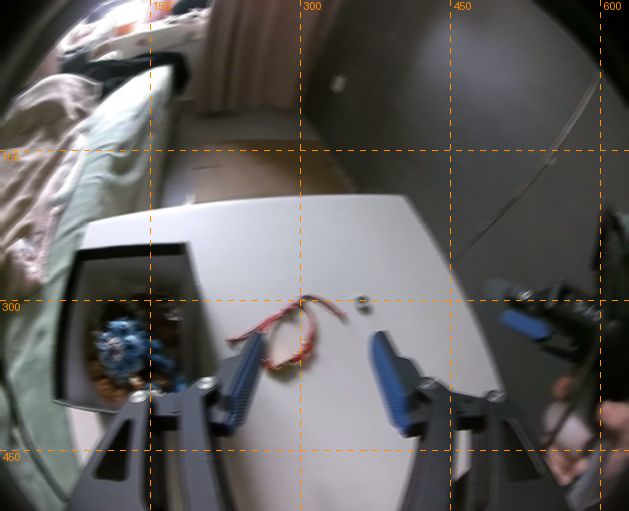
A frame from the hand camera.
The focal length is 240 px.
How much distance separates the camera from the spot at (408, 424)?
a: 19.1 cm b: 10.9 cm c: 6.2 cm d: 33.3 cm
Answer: c
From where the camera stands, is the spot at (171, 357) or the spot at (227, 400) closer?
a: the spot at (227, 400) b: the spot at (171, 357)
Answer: a
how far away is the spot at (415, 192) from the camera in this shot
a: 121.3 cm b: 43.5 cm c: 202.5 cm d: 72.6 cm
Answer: d
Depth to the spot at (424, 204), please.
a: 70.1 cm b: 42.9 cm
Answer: a
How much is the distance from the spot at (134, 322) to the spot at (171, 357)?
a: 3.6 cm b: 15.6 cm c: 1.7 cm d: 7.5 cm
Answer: a
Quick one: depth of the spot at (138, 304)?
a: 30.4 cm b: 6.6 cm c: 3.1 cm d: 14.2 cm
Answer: d
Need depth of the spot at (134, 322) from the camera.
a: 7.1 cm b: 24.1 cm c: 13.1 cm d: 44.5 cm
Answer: c
